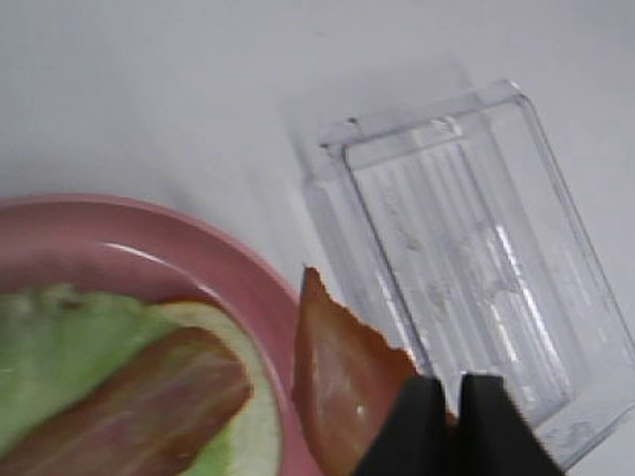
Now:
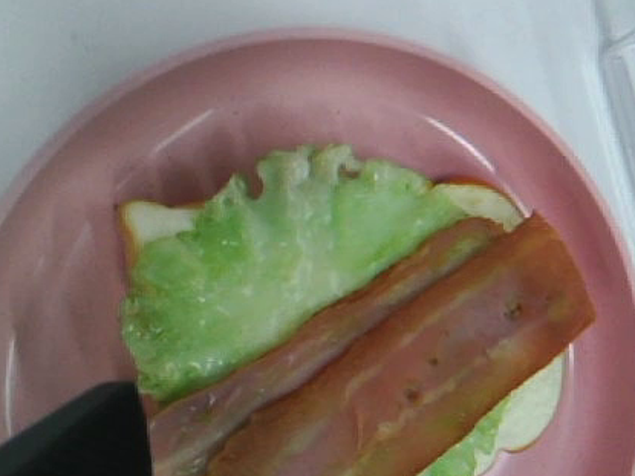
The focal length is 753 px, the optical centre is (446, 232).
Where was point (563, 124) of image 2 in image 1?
[274, 244]
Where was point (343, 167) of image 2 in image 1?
[65, 301]
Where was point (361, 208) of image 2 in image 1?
[82, 333]
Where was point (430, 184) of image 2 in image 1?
[146, 306]
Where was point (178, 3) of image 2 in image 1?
out of view
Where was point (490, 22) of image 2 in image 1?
[201, 168]
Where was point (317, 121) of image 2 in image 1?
[41, 265]
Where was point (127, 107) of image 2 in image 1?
out of view
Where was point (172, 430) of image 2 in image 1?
out of view
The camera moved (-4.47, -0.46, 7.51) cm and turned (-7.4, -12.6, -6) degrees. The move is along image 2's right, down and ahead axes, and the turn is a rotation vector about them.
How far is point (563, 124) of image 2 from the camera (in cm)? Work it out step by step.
Same point in image 1: (274, 244)
Lens distortion: small
With the camera's turn undone = (274, 244) rotated by (7.4, 12.6, 6) degrees = (447, 138)
Disparity in x = 447 − 563 = -116 px
Pixels from centre = 447 − 446 = 1 px
Depth = (focal length × move right − pixels from centre × move ahead) / disparity = (753 × (-4.47) − 1 × 7.51) / (-116) = (-3365.91 − 7.51) / (-116) = -3373.42 / (-116) = 29.1 cm
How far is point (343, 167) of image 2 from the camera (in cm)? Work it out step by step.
Same point in image 1: (65, 301)
Lens distortion: small
With the camera's turn undone = (65, 301) rotated by (7.4, 12.6, 6) degrees = (255, 173)
Disparity in x = 255 − 343 = -88 px
Pixels from centre = 255 − 446 = -191 px
Depth = (focal length × move right − pixels from centre × move ahead) / disparity = (753 × (-4.47) − (-191) × 7.51) / (-88) = (-3365.91 − (-1434.41)) / (-88) = -1931.5 / (-88) = 21.9 cm
